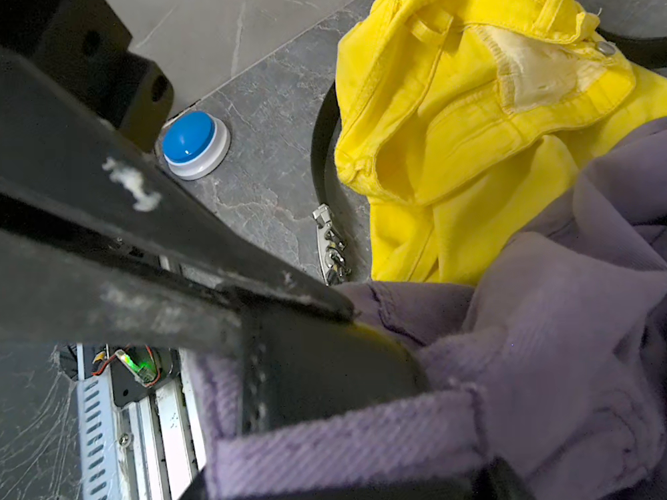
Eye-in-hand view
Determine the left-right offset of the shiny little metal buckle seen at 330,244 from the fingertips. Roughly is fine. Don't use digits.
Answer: four centimetres left
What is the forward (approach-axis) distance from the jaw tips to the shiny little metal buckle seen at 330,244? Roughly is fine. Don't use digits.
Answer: thirty-two centimetres
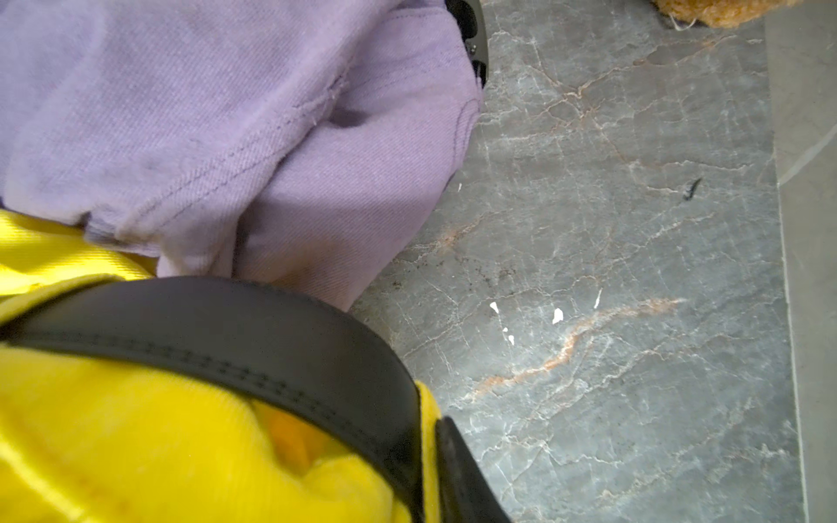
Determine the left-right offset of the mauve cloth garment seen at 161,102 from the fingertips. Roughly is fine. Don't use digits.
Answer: nine centimetres left
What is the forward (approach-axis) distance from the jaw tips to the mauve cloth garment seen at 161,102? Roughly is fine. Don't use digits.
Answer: six centimetres
